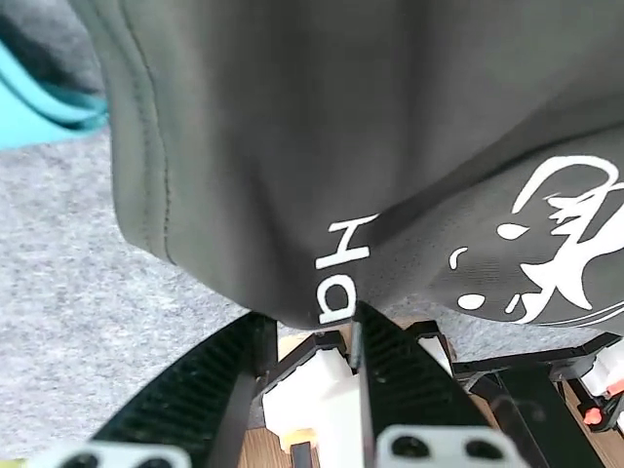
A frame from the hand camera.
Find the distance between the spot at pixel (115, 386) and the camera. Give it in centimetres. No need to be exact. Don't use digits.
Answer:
Twenty-one centimetres
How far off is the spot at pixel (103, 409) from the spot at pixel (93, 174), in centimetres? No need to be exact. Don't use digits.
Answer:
Fifteen centimetres
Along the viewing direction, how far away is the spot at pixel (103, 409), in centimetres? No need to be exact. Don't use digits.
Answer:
Twenty-two centimetres
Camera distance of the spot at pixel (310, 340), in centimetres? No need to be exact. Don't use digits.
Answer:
Twenty-one centimetres
